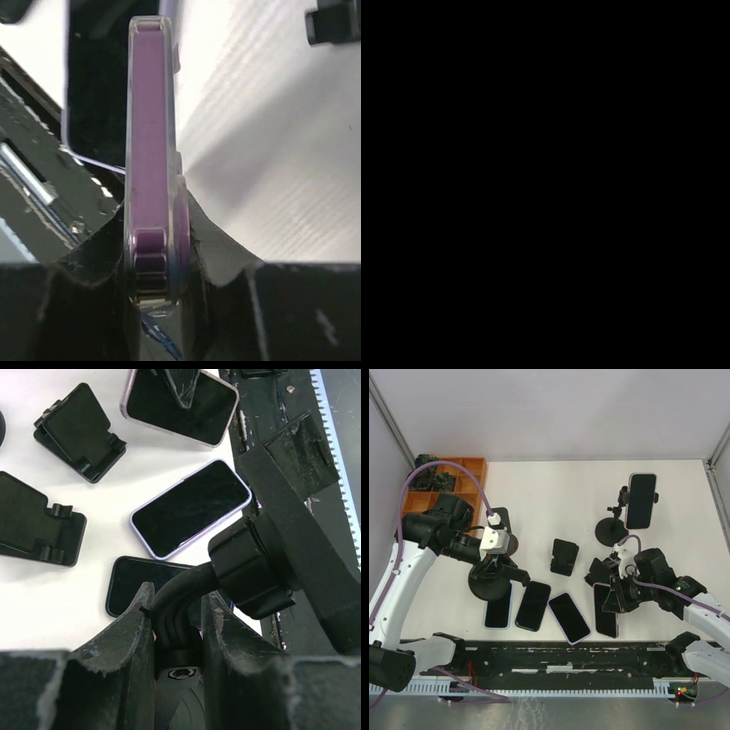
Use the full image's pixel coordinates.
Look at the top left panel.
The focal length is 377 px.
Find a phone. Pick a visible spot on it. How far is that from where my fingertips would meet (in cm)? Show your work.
Where the fingertips would meet: pixel (161, 196), depth ≈ 15.0 cm
Phone: pixel (150, 117), depth ≈ 8.4 cm
Ahead = object depth - fingertip depth = 8.4 - 15.0 = -6.6 cm
Right of the fingertips ≈ -0.2 cm
Down from the fingertips ≈ -2.5 cm
Total distance = √(ahead² + right² + down²) = √((-6.6)² + (-0.2)² + (-2.5)²) = 7.1 cm
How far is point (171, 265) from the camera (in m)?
0.075
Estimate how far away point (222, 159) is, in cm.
22.1
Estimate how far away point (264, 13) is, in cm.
19.0
